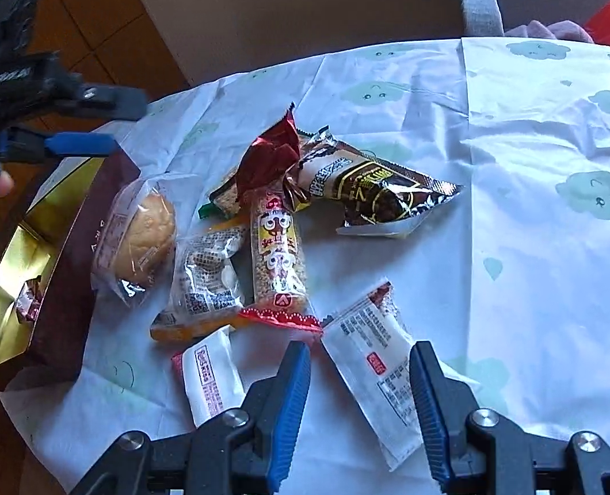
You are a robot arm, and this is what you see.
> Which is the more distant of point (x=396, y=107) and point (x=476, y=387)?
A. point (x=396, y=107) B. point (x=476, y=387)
A. point (x=396, y=107)
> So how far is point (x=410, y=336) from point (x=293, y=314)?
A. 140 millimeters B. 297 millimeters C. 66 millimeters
C. 66 millimeters
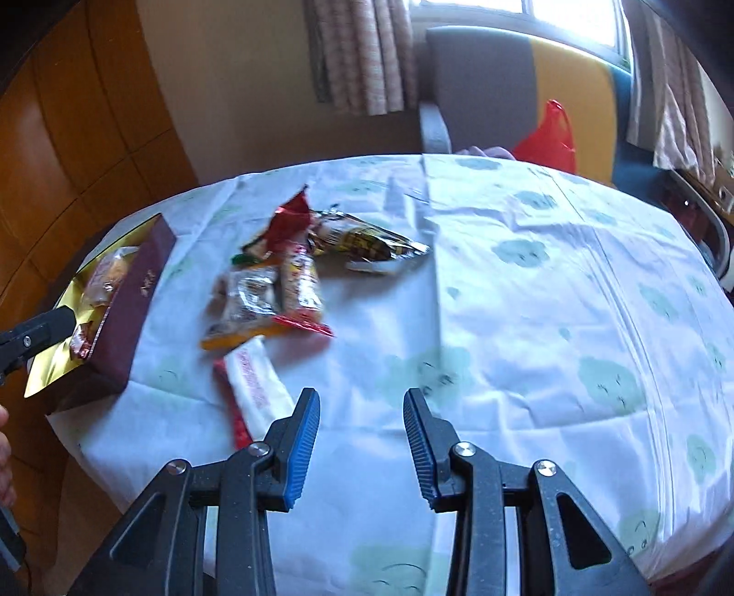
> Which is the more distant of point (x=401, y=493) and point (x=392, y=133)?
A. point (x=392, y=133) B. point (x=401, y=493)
A. point (x=392, y=133)
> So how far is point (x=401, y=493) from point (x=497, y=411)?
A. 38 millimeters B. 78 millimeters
B. 78 millimeters
